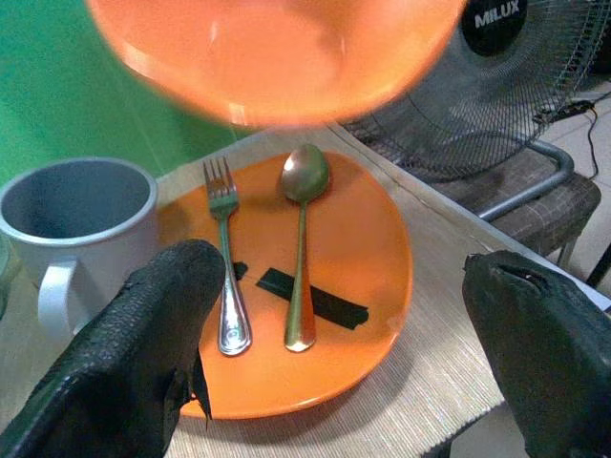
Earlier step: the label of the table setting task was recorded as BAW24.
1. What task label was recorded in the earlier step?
The recorded task label was BAW24.
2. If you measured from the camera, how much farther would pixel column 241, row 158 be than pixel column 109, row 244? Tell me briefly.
Estimated 166 mm.
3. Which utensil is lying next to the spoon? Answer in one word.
Fork
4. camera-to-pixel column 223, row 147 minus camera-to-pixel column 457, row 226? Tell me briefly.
Something like 113 mm.
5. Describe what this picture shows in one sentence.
A gripper's dark fingers are over a table with a fork and a spoon on an orange plate, a grey mug to the left, a blurry orange object at the top and a fan in the background.
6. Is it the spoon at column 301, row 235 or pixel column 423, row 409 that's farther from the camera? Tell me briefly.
the spoon at column 301, row 235
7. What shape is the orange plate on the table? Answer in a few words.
Round and flat
